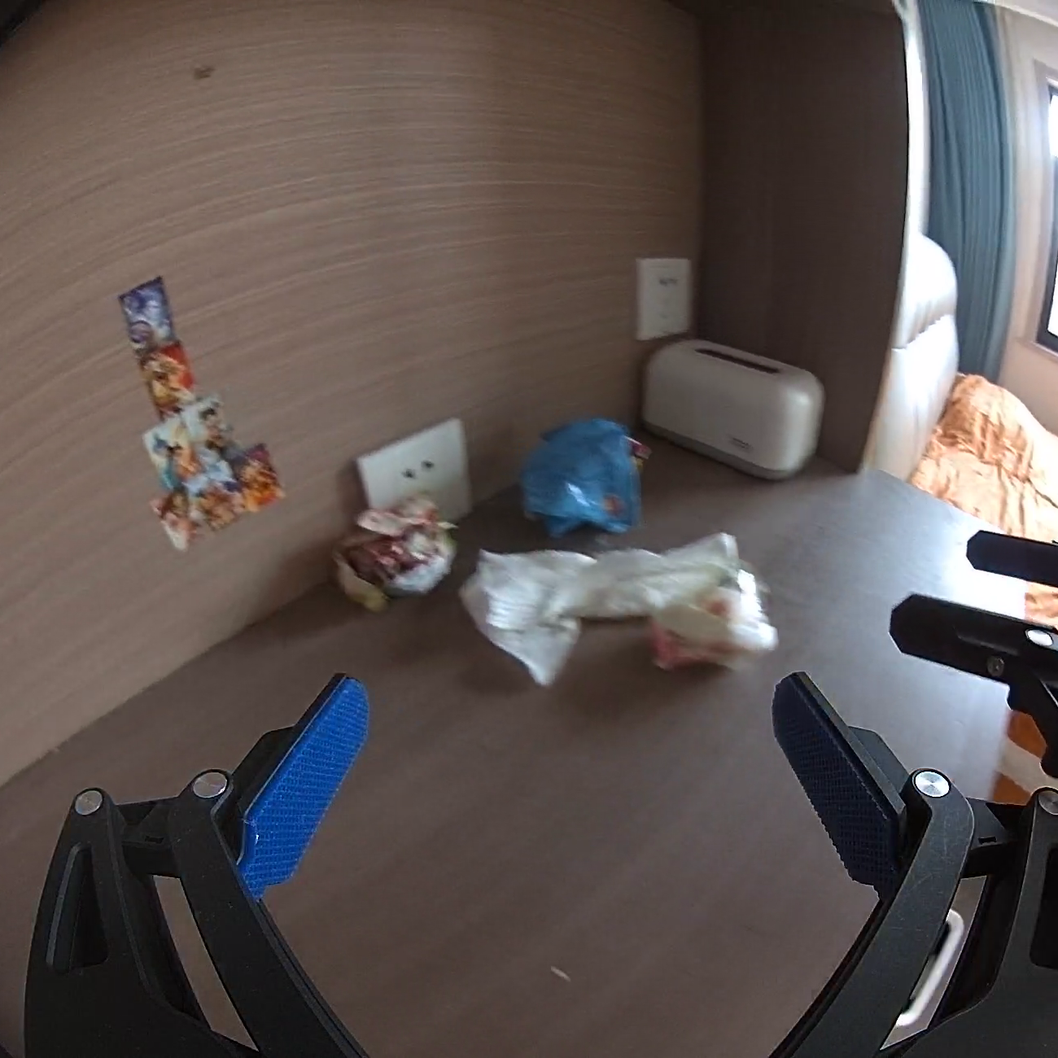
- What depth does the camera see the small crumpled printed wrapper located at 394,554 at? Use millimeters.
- Around 302 millimeters.
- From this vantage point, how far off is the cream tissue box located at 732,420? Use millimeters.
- I'd say 434 millimeters.
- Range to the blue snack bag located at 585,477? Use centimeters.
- Somewhere near 33.9 centimeters.
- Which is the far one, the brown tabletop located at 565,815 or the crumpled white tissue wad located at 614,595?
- The farther one is the crumpled white tissue wad.
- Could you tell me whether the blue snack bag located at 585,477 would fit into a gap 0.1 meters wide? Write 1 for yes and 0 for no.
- 1
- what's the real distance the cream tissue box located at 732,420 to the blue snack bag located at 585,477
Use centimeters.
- Best guess: 18.3 centimeters.
